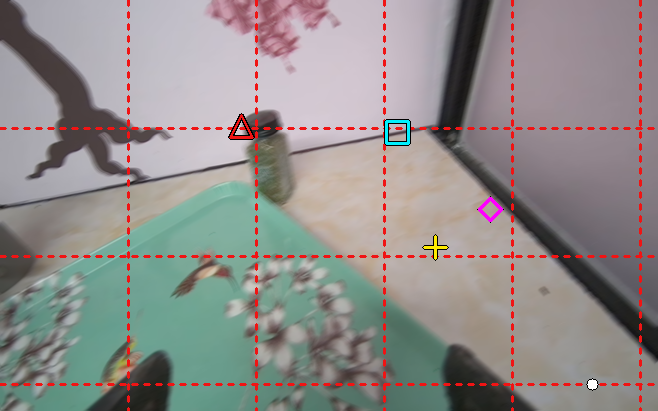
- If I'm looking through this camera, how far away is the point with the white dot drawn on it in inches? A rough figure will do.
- Approx. 8 in
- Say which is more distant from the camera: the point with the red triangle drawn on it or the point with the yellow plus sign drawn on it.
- The point with the red triangle drawn on it
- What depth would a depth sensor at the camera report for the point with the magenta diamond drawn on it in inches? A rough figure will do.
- Approx. 13 in
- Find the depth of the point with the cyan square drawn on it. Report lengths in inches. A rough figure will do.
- Approx. 21 in
